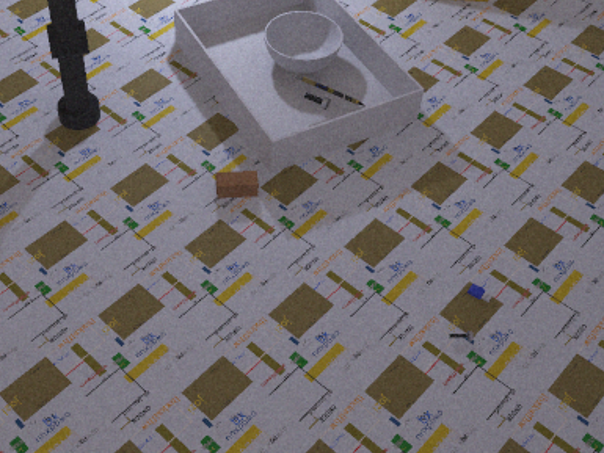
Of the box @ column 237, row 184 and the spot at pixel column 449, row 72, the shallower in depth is the box @ column 237, row 184.
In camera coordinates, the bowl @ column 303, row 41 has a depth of 1.66 metres.
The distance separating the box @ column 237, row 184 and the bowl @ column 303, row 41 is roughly 0.41 metres.
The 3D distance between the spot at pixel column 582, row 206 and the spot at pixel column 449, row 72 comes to 0.37 metres.
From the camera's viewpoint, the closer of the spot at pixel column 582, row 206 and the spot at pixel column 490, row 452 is the spot at pixel column 490, row 452.
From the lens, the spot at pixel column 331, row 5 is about 1.67 metres away.
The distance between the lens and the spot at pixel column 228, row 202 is 1.40 metres.
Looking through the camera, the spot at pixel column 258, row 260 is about 1.33 metres away.
